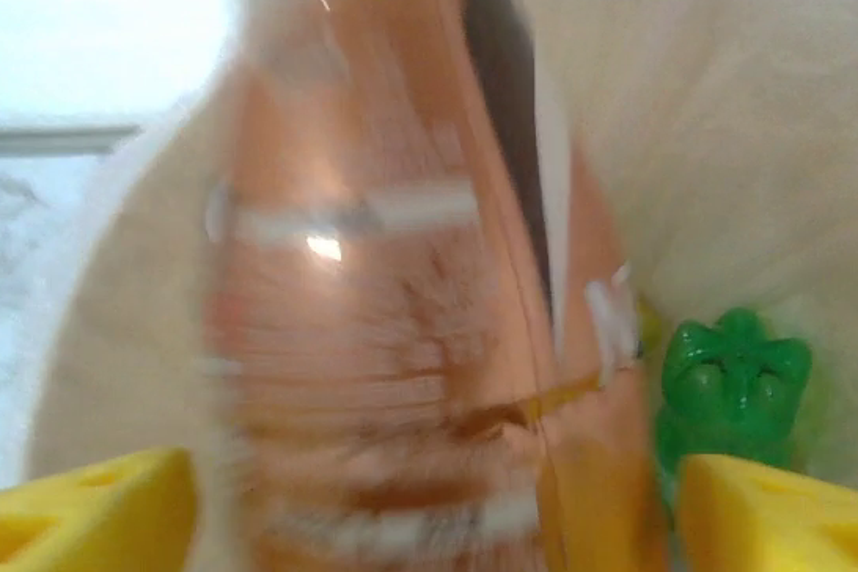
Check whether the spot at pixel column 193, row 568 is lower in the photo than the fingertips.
yes
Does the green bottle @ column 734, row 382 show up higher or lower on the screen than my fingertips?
higher
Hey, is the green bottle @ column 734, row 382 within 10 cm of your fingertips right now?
no
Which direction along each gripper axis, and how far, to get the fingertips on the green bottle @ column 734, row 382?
right: 12.6 cm; down: 9.1 cm; forward: 14.6 cm
